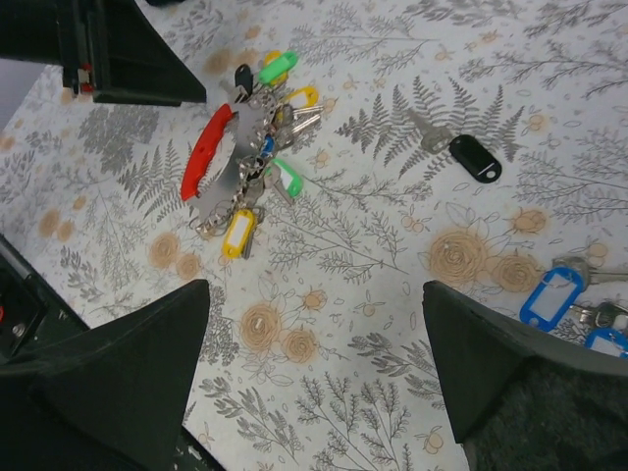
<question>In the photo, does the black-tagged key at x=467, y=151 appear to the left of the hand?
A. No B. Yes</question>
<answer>A</answer>
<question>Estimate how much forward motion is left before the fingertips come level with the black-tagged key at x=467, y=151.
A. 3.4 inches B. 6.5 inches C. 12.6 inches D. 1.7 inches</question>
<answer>B</answer>
